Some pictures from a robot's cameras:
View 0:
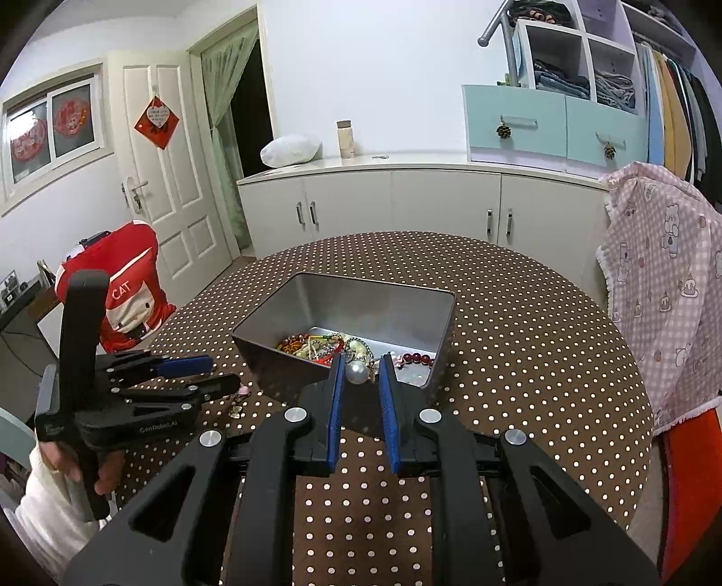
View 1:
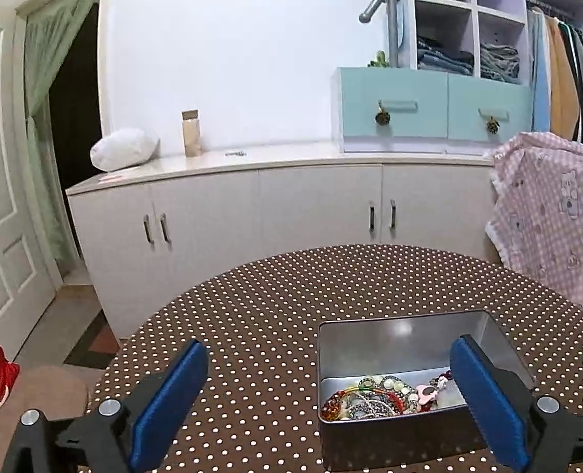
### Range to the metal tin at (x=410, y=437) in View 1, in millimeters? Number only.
156

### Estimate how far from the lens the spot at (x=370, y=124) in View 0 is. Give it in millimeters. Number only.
1247

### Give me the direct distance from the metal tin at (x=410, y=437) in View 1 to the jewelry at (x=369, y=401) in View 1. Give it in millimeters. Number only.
63

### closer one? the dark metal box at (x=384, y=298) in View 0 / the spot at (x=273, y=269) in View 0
dark metal box at (x=384, y=298) in View 0

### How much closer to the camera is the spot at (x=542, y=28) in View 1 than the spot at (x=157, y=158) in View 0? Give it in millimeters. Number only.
607

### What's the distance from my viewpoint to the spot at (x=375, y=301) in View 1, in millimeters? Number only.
366

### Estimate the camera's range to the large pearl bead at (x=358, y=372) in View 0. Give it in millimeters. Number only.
123

